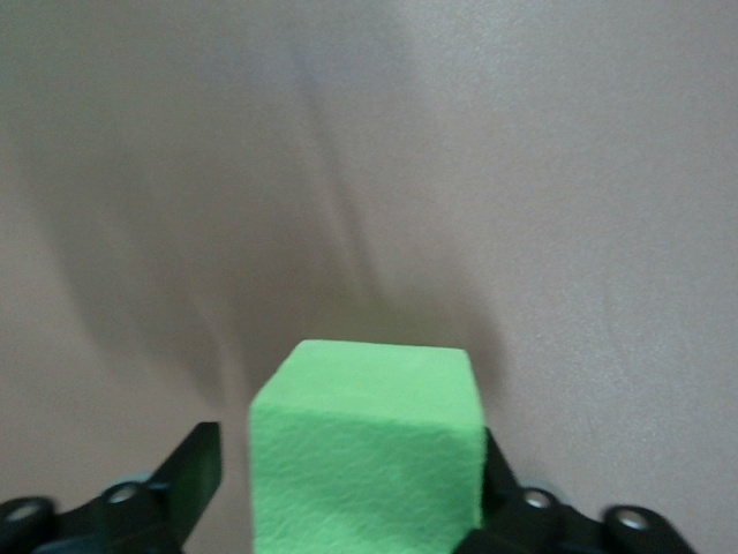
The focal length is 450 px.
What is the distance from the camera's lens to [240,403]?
0.578ft

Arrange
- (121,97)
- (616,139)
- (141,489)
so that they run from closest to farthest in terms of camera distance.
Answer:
(141,489) → (616,139) → (121,97)

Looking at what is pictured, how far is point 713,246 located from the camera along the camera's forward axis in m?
0.143

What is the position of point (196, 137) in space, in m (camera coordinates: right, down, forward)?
(-0.064, -0.052, 0.161)

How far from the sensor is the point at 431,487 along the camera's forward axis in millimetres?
109

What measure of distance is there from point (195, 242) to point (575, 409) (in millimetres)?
152

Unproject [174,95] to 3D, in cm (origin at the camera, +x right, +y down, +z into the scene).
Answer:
(-7.1, -6.7, 16.0)

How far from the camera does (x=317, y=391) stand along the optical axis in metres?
0.121

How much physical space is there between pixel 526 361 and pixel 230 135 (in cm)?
13.3

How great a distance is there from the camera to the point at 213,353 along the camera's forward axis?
17.4 cm

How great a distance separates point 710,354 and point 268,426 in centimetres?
14.5

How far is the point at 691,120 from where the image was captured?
0.138 m

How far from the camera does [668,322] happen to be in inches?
5.87

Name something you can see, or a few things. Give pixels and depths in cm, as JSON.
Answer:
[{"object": "green block", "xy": [363, 450], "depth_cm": 11.0}]

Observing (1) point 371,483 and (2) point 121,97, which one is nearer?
(1) point 371,483

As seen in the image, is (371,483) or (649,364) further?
(649,364)

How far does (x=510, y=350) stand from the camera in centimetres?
15.8
